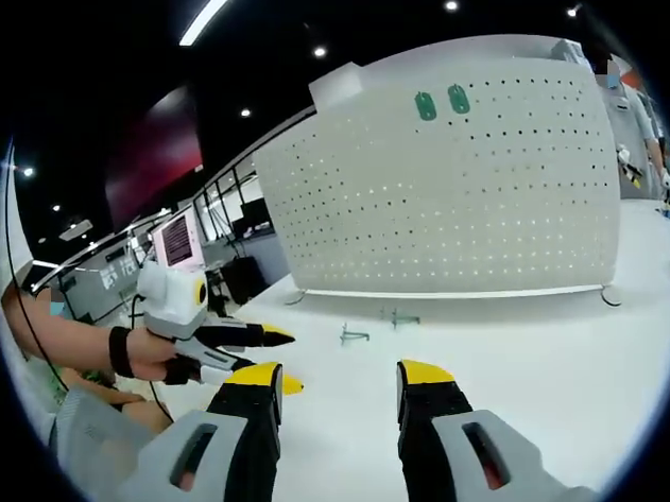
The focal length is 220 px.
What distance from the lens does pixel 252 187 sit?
4826 millimetres

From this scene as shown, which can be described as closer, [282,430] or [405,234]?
[282,430]

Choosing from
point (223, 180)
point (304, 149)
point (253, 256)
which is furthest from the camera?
point (223, 180)

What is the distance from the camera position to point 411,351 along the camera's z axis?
269mm

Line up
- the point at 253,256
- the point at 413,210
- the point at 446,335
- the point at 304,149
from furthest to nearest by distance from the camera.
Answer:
the point at 253,256, the point at 304,149, the point at 413,210, the point at 446,335

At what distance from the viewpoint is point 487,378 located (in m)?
0.18

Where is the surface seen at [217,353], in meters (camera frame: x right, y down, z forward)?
(-0.117, 0.100, 0.182)

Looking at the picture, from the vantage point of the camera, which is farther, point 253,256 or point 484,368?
point 253,256

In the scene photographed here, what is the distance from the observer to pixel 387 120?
0.975 ft

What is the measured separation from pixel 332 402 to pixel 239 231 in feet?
9.34

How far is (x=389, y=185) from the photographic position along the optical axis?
0.34 m

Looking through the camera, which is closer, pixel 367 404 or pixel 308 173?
pixel 367 404

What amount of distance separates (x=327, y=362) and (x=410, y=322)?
0.14m

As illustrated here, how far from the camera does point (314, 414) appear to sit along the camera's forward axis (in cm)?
21.2

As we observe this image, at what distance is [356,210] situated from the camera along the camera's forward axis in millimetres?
393

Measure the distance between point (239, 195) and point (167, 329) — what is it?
18.294ft

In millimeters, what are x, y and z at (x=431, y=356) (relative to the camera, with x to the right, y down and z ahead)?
(124, 135, 247)

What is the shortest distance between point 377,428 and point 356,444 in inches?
1.11

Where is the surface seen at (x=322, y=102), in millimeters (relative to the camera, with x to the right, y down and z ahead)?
(-175, -1955, 2480)

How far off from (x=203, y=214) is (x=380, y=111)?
256.05 inches

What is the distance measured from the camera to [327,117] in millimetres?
346

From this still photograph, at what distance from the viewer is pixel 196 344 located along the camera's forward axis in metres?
0.18

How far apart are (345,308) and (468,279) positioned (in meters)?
0.24
